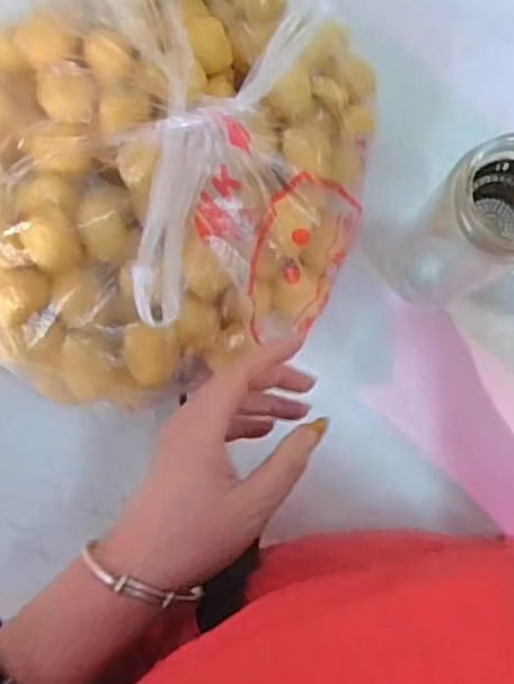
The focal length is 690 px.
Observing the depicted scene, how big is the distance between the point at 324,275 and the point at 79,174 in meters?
0.172

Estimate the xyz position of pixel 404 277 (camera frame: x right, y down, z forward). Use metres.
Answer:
(0.108, -0.047, 0.502)

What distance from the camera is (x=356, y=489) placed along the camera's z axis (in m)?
0.488

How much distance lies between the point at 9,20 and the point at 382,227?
0.286 meters

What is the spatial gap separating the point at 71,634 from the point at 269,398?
0.170 metres

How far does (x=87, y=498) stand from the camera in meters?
0.483

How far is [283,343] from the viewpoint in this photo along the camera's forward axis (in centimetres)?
38.3

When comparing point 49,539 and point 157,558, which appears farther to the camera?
point 49,539

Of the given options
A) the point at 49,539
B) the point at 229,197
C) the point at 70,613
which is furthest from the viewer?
the point at 49,539

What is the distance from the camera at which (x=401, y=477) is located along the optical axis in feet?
1.605

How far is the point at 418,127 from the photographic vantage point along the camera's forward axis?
0.514m

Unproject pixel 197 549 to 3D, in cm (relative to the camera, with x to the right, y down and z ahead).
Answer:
(-3.0, 10.5, 35.0)

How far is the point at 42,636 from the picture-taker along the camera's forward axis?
335mm

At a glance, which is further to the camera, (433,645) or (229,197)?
(229,197)

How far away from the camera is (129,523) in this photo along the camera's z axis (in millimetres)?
353

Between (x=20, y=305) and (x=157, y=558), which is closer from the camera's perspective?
(x=157, y=558)

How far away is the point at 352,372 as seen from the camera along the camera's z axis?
0.503 meters

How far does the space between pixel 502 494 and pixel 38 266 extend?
0.361 metres

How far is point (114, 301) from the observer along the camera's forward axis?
44.1cm

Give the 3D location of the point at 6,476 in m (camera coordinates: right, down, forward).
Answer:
(-0.176, 0.094, 0.491)

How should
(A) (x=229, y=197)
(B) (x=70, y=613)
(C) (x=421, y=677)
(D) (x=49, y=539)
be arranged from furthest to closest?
(D) (x=49, y=539), (A) (x=229, y=197), (B) (x=70, y=613), (C) (x=421, y=677)

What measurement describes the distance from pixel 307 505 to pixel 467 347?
0.538 ft

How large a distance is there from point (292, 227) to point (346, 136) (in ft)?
0.265
